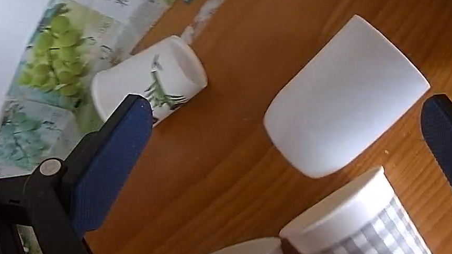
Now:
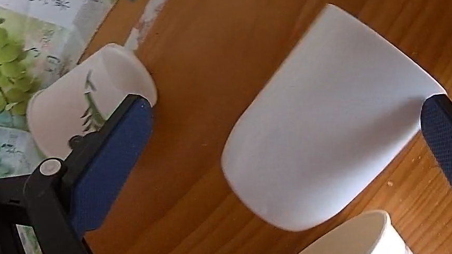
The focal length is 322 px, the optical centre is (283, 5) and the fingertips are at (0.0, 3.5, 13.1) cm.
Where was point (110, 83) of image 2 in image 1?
[173, 67]
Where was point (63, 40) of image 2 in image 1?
[118, 33]
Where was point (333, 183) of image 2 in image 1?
[344, 147]
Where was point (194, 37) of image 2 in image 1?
[242, 36]
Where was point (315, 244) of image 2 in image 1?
[325, 199]
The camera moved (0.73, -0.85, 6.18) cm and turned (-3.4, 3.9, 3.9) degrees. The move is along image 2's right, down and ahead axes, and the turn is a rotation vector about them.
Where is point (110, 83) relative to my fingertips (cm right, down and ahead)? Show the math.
In image 1: (173, 67)
Lens distortion: too large to triangulate
Depth ≈ 17.0 cm
Right of the camera ≈ -10.4 cm
Down from the camera ≈ 4.7 cm
Offset = (right, down, depth) − fingertips = (-10.4, 4.7, 17.0) − (0.0, 3.5, 13.1) = (-10.4, 1.2, 3.9) cm
Would the fingertips close on that exact spot? no
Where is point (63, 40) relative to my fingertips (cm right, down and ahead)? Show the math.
In image 1: (118, 33)
Lens distortion: too large to triangulate
Depth ≈ 27.1 cm
Right of the camera ≈ -22.4 cm
Down from the camera ≈ 3.6 cm
Offset = (right, down, depth) − fingertips = (-22.4, 3.6, 27.1) − (0.0, 3.5, 13.1) = (-22.4, 0.1, 14.0) cm
Would the fingertips close on that exact spot? no
